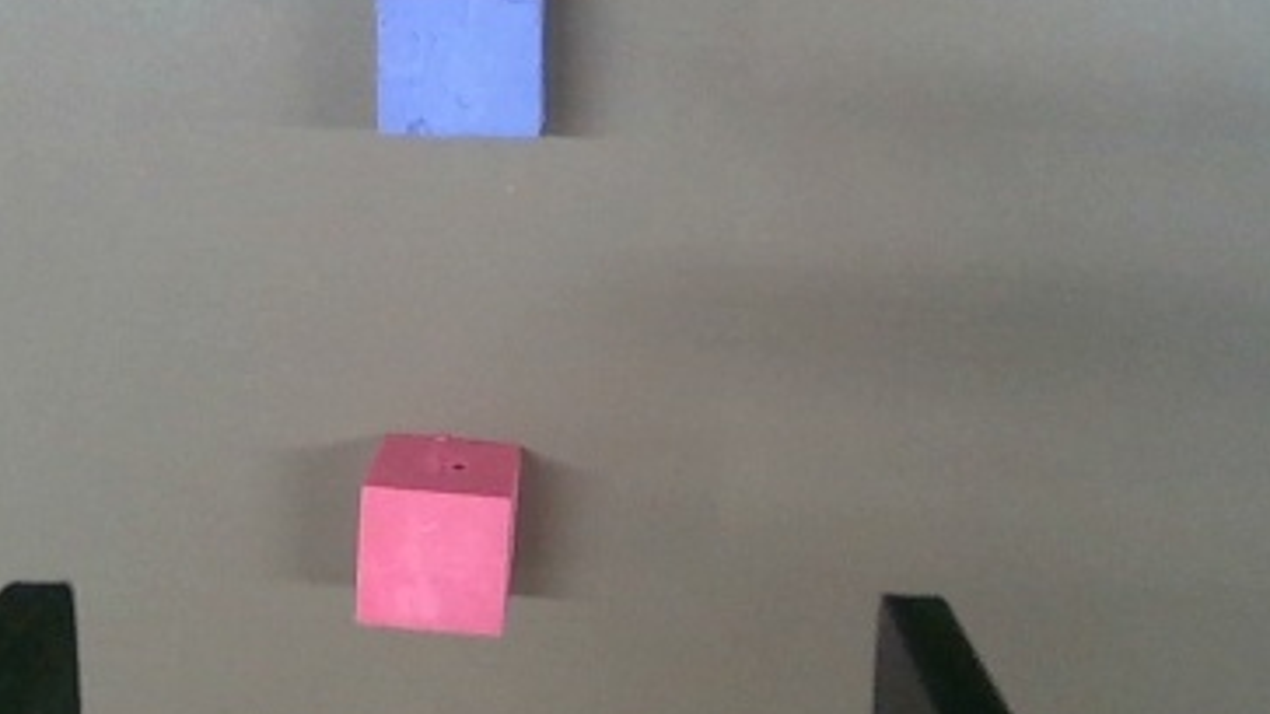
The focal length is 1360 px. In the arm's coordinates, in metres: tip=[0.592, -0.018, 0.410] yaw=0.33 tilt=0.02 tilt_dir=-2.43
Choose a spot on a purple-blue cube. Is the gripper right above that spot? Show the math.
Purple-blue cube: at (456, 40)
Spot straight below the gripper: (563, 209)
Offset right in the picture ≈ -0.037 m
Offset up in the picture ≈ 0.073 m
Picture right, in the arm's axes = (cos(yaw), sin(yaw)) = (cos(0.33), sin(0.33)) = (0.946, 0.324)
Picture up, in the arm's axes = (-sin(yaw), cos(yaw)) = (-0.324, 0.946)
Move = offset right × picture right + offset up × picture up = -0.037 × (0.946, 0.324) + 0.073 × (-0.324, 0.946) = (-0.059, 0.057) m
Target = tip + move = (0.592, -0.018) + (-0.059, 0.057) = (0.533, 0.039) m
Length of the move = √((-0.059)² + 0.057²) = 0.082 m
Lined up (within 0.02 m)? 0.082 ≥ 0.02, so no
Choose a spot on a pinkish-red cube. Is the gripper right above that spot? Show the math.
Pinkish-red cube: at (439, 495)
Spot straight below the gripper: (563, 209)
Offset right in the picture ≈ -0.050 m
Offset up in the picture ≈ -0.106 m
Picture right, in the arm's axes = (cos(yaw), sin(yaw)) = (cos(0.33), sin(0.33)) = (0.946, 0.324)
Picture up, in the arm's axes = (-sin(yaw), cos(yaw)) = (-0.324, 0.946)
Move = offset right × picture right + offset up × picture up = -0.050 × (0.946, 0.324) + (-0.106) × (-0.324, 0.946) = (-0.013, -0.116) m
Target = tip + move = (0.592, -0.018) + (-0.013, -0.116) = (0.579, -0.134) m
Length of the move = √((-0.013)² + (-0.116)²) = 0.117 m
Lined up (within 0.02 m)? 0.117 ≥ 0.02, so no
